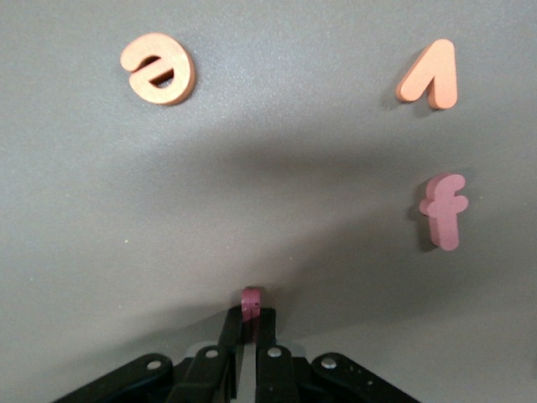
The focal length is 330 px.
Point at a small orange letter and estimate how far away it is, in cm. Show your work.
Location: (155, 58)
Edges: (130, 84), (188, 55)
Size in pixels = sqrt((188 - 130)^2 + (84 - 55)^2) = 65 px
Real size ≈ 2.5 cm
Depth = focal length * real size / size in pixels = 330 * 2.5 / 65 = 12.7 cm
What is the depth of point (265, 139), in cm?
13.6
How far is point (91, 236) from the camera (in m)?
0.146
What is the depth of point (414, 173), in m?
0.140
